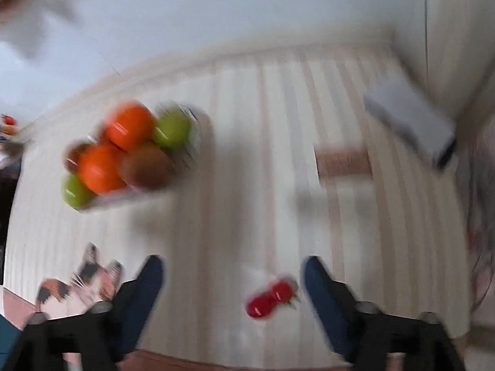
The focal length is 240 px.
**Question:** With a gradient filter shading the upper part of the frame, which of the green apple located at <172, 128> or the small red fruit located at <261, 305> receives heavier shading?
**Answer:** the green apple

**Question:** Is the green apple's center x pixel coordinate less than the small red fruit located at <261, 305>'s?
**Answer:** yes

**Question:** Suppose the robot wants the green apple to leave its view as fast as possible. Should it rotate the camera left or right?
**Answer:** right

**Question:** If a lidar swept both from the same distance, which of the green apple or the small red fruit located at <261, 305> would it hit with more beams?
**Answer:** the green apple

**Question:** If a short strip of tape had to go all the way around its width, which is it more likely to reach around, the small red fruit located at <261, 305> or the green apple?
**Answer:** the small red fruit

